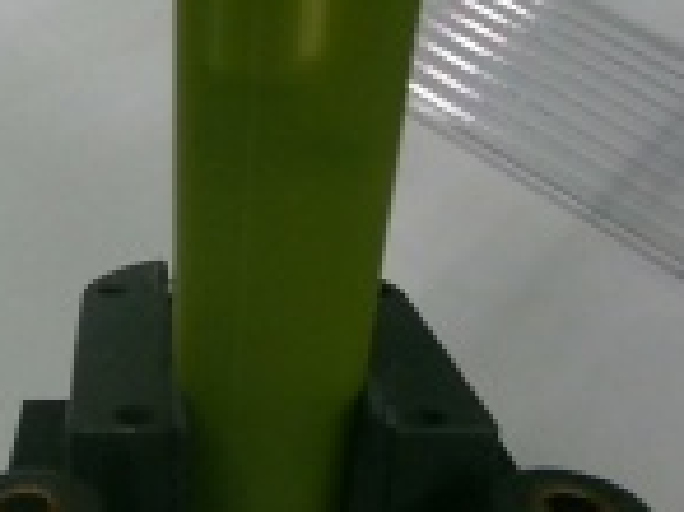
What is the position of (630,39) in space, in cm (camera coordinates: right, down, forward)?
(8.5, -6.5, 32.7)

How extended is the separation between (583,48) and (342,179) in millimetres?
260

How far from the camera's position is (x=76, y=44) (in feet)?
0.846

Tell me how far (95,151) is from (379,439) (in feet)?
0.553

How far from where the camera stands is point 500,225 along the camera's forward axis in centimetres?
25.5

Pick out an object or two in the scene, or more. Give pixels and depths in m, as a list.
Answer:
- case [309,72]: 0.066 m
- tray [607,20]: 0.331 m

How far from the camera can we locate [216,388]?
79 millimetres

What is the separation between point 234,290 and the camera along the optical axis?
0.244ft

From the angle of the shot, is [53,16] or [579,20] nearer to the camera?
[53,16]

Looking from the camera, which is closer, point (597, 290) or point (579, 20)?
point (597, 290)

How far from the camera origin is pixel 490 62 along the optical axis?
29.8 centimetres

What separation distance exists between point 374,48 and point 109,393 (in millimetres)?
35

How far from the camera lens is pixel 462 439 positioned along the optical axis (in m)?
0.079

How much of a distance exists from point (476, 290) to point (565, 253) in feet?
0.098

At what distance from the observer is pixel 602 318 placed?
242mm

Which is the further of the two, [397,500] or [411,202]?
[411,202]

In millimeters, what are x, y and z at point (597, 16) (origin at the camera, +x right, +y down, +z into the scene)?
(76, -74, 331)

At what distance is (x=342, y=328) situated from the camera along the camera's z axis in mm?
78
